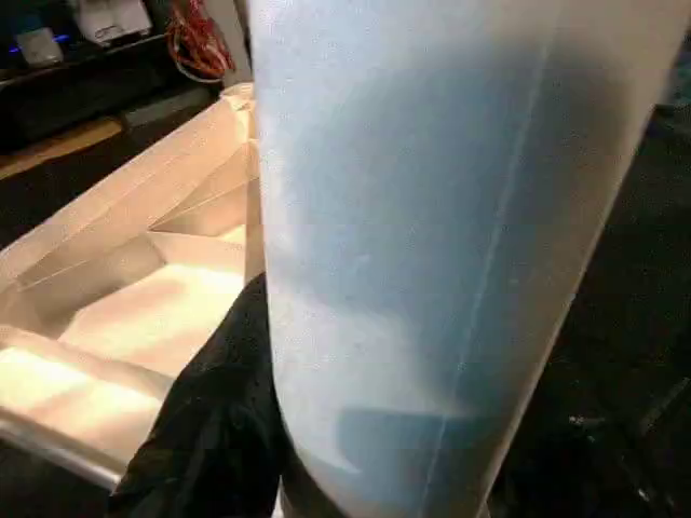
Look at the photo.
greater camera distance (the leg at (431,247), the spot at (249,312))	The spot at (249,312).
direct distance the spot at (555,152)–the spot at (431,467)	49 mm.
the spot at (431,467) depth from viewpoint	65 mm.
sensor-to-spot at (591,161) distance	44 mm.
